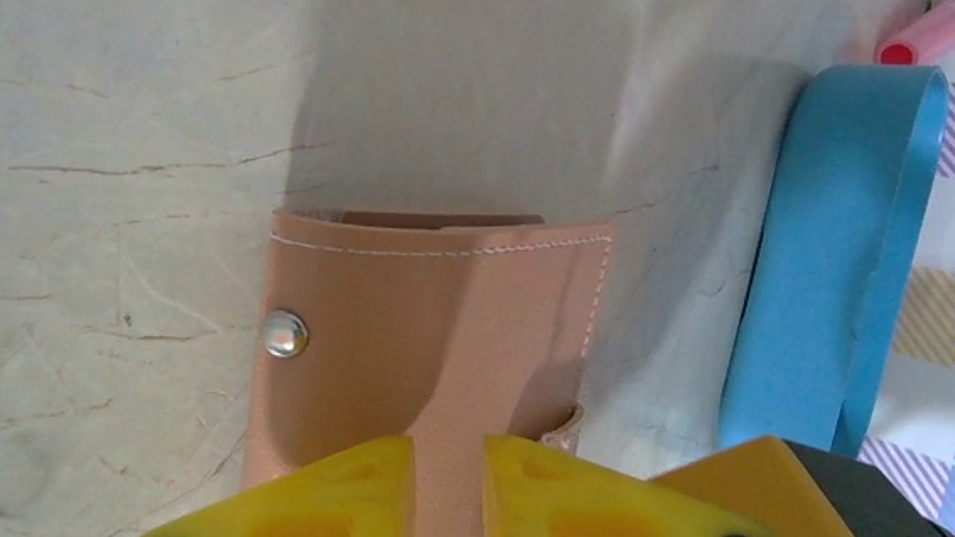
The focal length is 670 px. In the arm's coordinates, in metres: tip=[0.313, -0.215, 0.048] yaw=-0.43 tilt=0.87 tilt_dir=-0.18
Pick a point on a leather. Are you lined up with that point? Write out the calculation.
Leather: at (449, 323)
Going straight down, the gripper lands at: (391, 441)
Gap right in the image ≈ 0.011 m
Gap up in the image ≈ 0.016 m
Image right, in the arm's axes = (cos(yaw), sin(yaw)) = (cos(-0.43), sin(-0.43)) = (0.909, -0.417)
Image up, in the arm's axes = (-sin(yaw), cos(yaw)) = (0.417, 0.909)
Move = gap right * image right + gap up * image up = 0.011 * (0.909, -0.417) + 0.016 * (0.417, 0.909) = (0.017, 0.010) m
New position = tip + move = (0.313, -0.215) + (0.017, 0.010) = (0.330, -0.205) m
Length of the move = sqrt(0.017^2 + 0.010^2) = 0.01972 m
Lined up (within 0.02 m)? 0.01972 < 0.02, so yes
